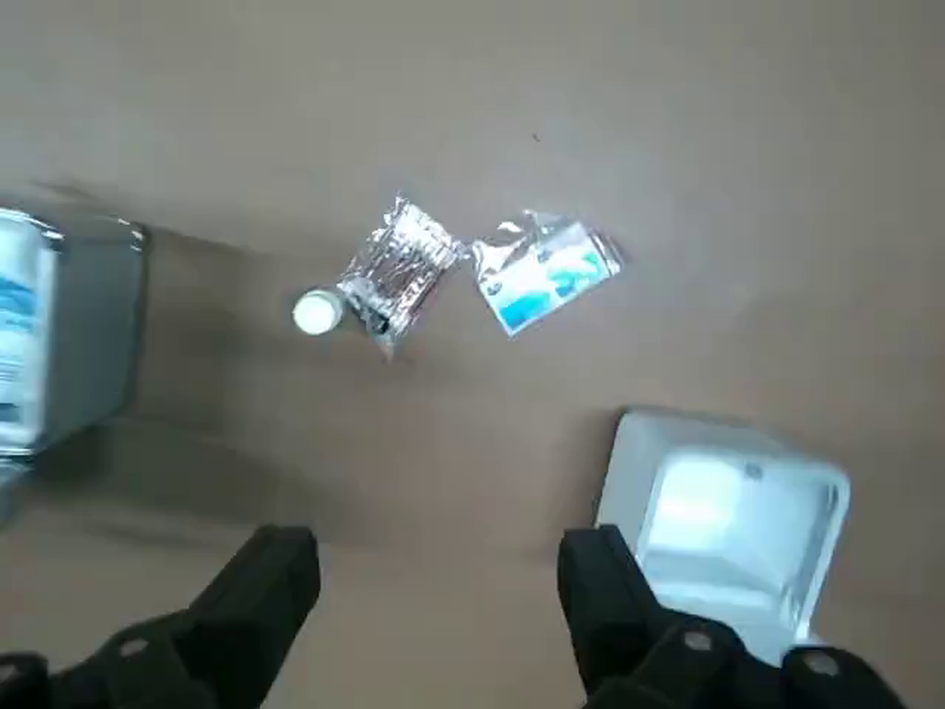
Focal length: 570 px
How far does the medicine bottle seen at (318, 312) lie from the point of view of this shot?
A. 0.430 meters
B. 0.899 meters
A.

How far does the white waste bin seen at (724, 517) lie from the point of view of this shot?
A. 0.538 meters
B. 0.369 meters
A.

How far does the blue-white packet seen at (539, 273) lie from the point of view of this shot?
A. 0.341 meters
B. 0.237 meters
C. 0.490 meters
C.

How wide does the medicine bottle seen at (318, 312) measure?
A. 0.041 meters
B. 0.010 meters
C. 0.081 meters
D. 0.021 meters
A.

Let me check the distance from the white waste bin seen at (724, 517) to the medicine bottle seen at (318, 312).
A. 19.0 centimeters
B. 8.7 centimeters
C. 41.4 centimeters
C.

